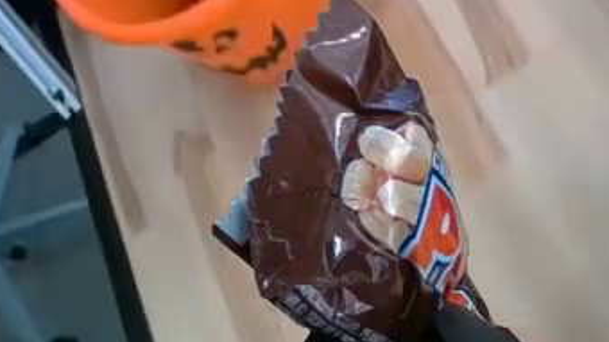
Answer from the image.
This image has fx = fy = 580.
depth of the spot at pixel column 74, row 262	157.2 centimeters
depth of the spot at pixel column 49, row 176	170.2 centimeters
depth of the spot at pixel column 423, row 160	8.6 centimeters
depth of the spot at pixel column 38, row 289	159.7 centimeters
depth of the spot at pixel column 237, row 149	43.2 centimeters
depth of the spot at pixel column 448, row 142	36.4 centimeters
